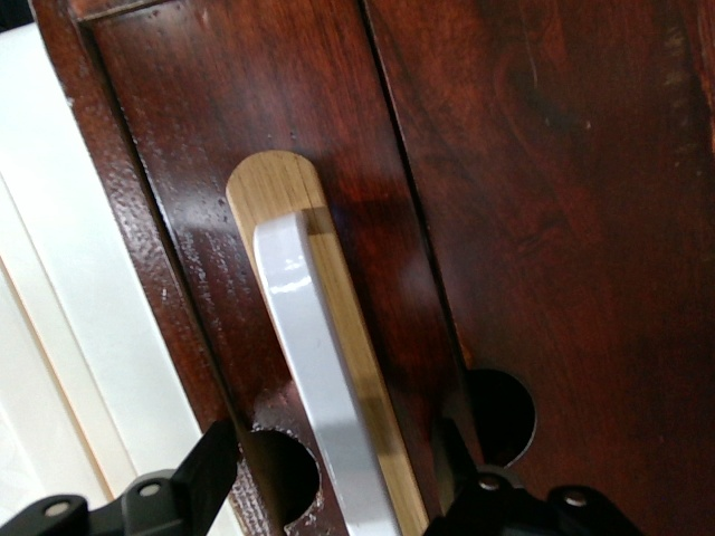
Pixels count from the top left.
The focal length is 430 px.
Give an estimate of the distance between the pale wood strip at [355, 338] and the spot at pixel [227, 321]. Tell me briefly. About 4.4 cm.
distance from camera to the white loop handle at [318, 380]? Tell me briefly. That's 11.8 cm.
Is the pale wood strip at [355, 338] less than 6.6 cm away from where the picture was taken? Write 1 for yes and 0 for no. 0
